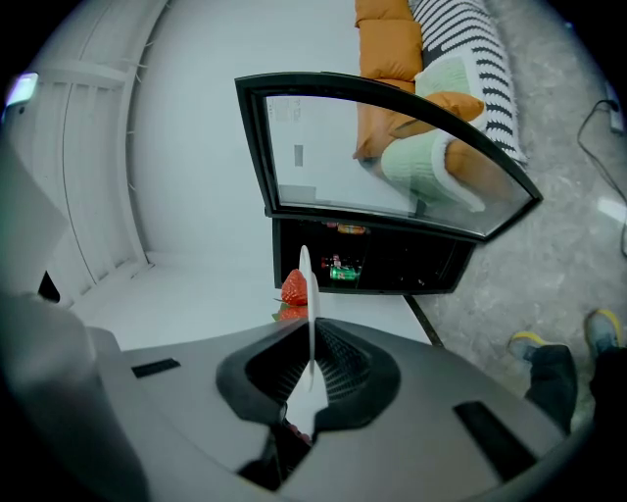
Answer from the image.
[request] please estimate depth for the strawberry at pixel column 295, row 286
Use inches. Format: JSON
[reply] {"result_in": 5.7}
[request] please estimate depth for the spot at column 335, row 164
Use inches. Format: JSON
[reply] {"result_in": 13.2}
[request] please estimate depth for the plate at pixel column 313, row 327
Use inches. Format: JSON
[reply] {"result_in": 4.0}
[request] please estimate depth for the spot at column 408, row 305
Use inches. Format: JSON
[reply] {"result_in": 38.6}
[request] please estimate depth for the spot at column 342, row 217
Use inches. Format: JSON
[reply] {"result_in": 18.1}
